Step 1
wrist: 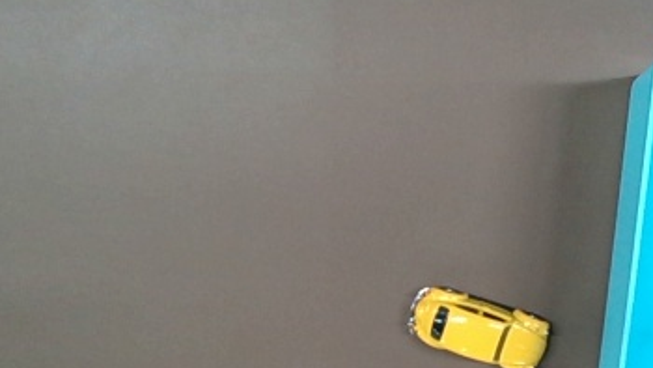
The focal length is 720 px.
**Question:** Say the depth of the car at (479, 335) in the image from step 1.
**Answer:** 548 mm

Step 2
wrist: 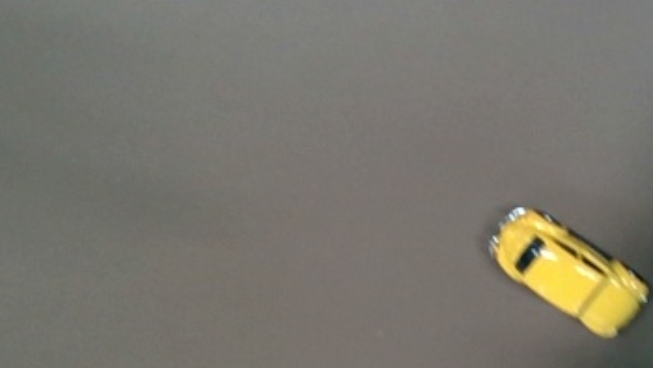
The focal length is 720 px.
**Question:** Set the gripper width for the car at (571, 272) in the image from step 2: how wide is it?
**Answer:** 47 mm

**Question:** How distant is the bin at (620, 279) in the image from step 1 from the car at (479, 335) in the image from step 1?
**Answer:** 115 mm

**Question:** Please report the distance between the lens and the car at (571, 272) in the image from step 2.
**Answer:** 460 mm

